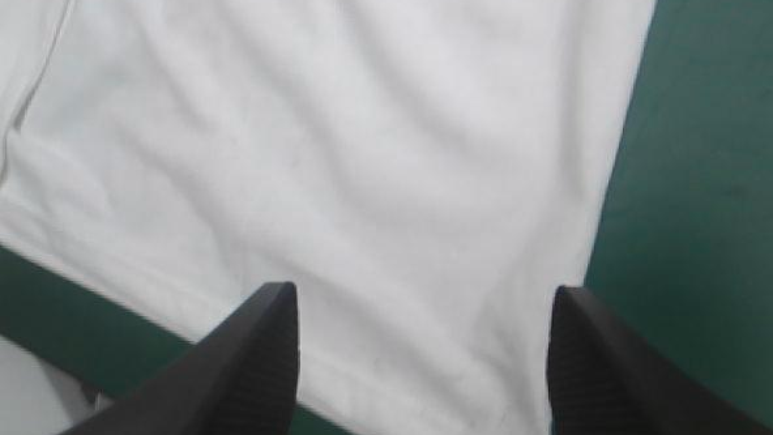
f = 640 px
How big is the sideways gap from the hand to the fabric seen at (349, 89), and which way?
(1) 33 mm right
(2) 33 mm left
2
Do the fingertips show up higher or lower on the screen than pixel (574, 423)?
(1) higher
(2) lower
1
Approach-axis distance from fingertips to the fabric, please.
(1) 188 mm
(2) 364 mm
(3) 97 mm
1
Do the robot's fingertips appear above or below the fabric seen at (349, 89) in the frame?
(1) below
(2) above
1
